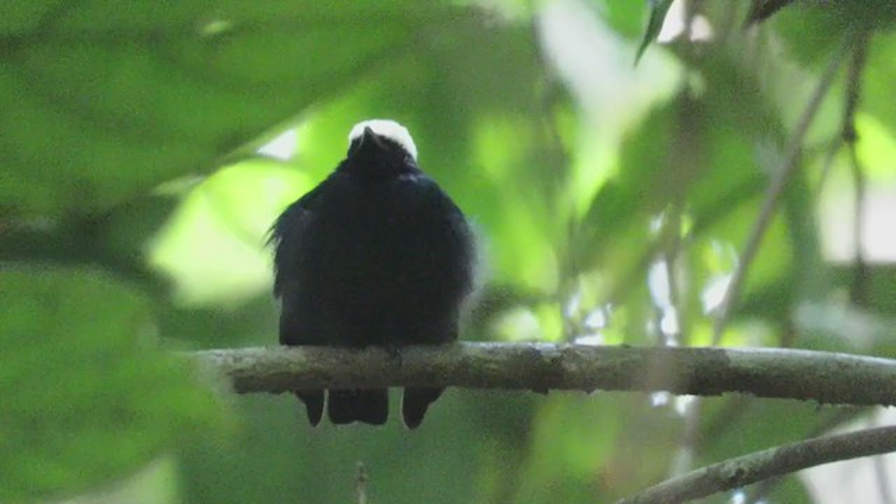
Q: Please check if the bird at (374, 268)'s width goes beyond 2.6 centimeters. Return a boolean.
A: True
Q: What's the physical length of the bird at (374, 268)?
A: 8.5 centimeters.
